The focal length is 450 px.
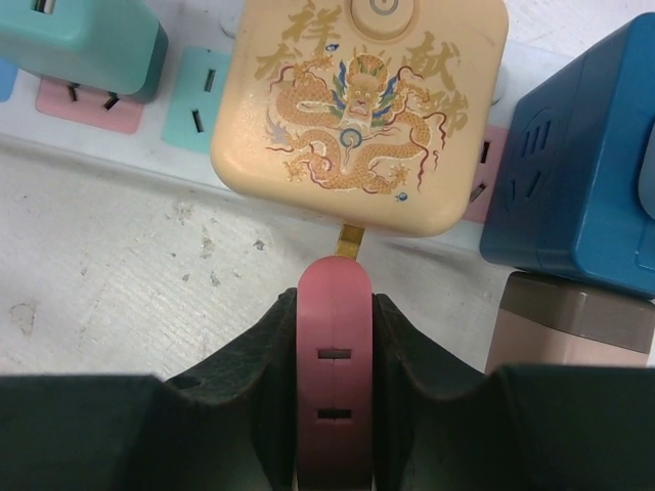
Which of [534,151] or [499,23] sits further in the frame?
[534,151]

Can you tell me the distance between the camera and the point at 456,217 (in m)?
0.093

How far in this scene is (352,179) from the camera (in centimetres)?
9.0

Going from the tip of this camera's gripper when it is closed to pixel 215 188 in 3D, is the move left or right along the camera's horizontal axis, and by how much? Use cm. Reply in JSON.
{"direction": "left", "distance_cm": 4.0}

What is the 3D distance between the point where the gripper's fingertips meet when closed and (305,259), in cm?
3.4

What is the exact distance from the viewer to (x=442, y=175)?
0.091 m

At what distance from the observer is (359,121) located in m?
0.090

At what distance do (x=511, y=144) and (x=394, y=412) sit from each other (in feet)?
0.337

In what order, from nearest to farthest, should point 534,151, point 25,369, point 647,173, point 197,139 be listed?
point 647,173, point 534,151, point 197,139, point 25,369

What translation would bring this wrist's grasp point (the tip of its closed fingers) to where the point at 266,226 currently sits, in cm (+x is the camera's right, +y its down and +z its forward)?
(-2.7, -2.6, 2.9)

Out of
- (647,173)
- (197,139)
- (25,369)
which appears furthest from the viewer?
(25,369)

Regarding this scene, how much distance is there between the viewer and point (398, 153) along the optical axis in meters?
0.090

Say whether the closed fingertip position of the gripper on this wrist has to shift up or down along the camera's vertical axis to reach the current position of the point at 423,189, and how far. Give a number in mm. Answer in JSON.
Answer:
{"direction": "up", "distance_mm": 29}

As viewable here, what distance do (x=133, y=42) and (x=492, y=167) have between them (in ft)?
0.380

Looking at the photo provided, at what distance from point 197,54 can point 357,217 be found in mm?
93

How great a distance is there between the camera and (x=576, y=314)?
0.104 m

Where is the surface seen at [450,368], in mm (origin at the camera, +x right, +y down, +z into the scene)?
(23, 23, 81)

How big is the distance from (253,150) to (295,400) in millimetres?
60

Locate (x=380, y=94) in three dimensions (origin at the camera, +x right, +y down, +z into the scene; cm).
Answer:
(1.1, -3.1, 9.0)

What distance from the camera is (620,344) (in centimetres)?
10.4

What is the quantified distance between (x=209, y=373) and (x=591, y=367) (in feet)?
0.205

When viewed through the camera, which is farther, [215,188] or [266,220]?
[266,220]

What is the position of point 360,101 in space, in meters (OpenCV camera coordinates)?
(0.007, -0.029, 0.090)

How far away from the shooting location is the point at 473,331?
180mm

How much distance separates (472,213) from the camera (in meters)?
0.148

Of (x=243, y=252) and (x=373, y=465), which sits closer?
(x=373, y=465)
